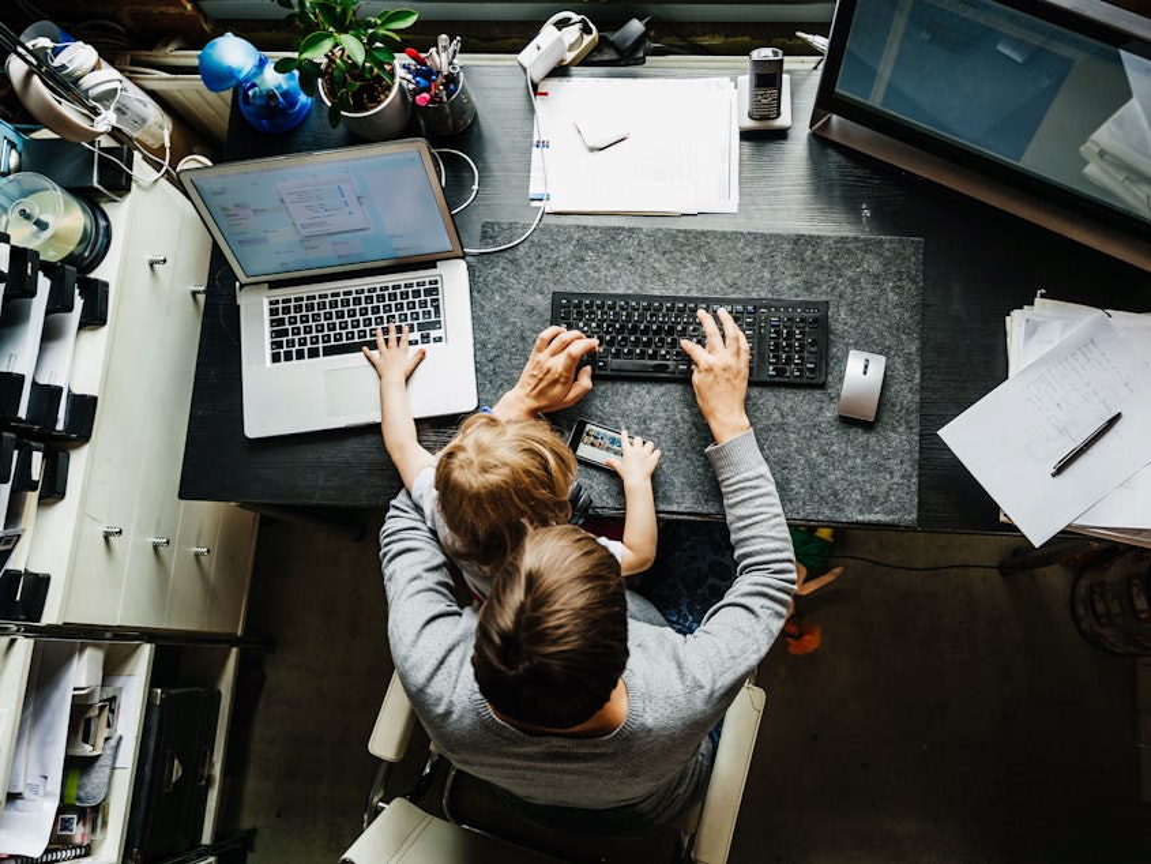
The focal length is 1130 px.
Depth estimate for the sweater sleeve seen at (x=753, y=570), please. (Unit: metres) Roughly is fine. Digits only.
1.6
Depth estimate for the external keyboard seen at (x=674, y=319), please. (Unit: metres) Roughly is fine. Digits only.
1.7
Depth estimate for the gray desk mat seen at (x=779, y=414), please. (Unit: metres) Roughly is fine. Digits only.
1.7
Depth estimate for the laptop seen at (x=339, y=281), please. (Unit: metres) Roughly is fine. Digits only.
1.8
